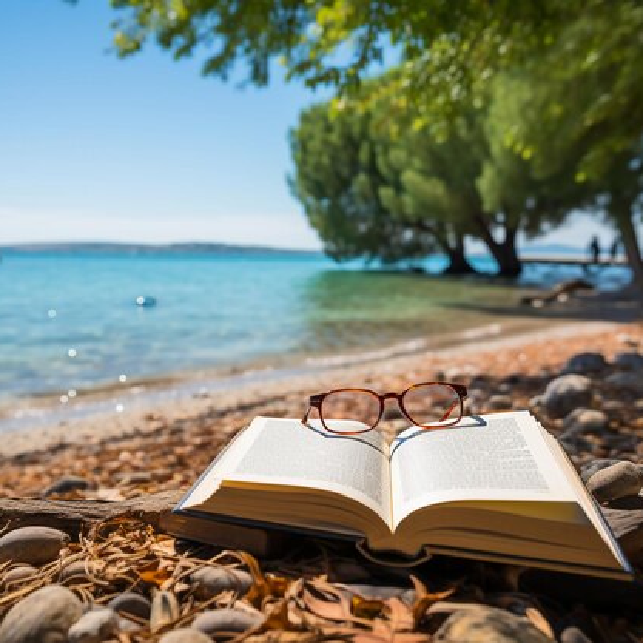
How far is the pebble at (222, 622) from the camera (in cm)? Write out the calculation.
Opposite edges: (190, 626), (263, 619)
Real size: about 4.4 cm
Size in the image = sqrt((263 - 190)^2 + (626 - 619)^2) = 73 px
Focal length: about 580 px
Distance = focal length * real size / size in the image = 580 * 4.4 / 73 = 35.0 cm
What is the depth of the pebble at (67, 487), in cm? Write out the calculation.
Opposite edges: (42, 492), (91, 483)
Real size: about 7.5 cm
Size in the image = sqrt((91 - 42)^2 + (492 - 483)^2) = 50 px
Distance = focal length * real size / size in the image = 580 * 7.5 / 50 = 87.0 cm
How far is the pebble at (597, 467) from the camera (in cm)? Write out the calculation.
Opposite edges: (583, 481), (619, 459)
Real size: about 4.3 cm
Size in the image = sqrt((619 - 583)^2 + (481 - 459)^2) = 42 px
Distance = focal length * real size / size in the image = 580 * 4.3 / 42 = 59.4 cm
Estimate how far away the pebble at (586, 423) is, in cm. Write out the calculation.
Opposite edges: (563, 423), (608, 418)
Real size: about 7.5 cm
Size in the image = sqrt((608 - 563)^2 + (423 - 418)^2) = 45 px
Distance = focal length * real size / size in the image = 580 * 7.5 / 45 = 96.7 cm
